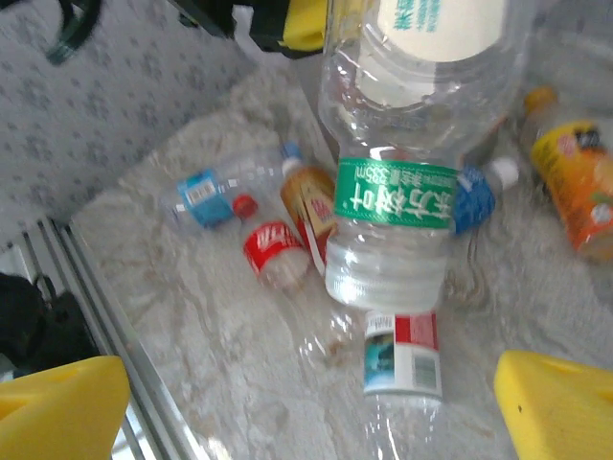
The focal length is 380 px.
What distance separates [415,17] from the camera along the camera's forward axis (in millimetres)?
97

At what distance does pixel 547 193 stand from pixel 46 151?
732 mm

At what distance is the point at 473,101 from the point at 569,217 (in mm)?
309

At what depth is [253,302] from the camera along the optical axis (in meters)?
0.435

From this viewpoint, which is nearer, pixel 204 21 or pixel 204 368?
pixel 204 21

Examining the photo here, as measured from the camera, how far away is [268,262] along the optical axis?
1.269 feet

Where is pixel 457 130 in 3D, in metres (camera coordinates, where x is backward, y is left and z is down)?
(-0.105, -0.042, -0.028)

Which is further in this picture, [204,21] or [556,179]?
[556,179]

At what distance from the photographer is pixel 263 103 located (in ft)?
2.152

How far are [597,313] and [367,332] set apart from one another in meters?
0.202

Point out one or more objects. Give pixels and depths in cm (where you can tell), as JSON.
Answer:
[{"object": "green-banded clear bottle", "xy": [393, 205]}, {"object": "orange drink bottle", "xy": [575, 183], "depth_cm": 34.0}]

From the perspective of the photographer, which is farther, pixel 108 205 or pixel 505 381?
pixel 108 205

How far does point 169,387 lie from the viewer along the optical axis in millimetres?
407

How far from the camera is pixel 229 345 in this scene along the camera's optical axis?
0.414m

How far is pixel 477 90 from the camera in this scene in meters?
0.099

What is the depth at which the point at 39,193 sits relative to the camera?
0.642m

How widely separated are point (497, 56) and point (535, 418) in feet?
0.285

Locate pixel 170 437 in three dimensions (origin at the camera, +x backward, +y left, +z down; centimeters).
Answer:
(-37.7, 14.0, 21.1)
